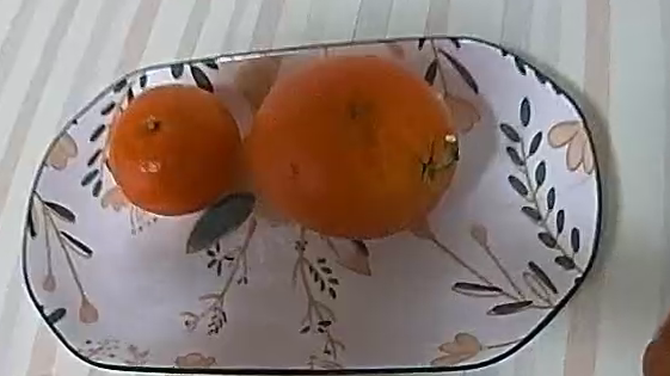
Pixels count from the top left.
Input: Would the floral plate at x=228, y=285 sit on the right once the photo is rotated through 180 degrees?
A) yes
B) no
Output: A)
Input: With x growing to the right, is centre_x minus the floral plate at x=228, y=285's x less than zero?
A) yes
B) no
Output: B)
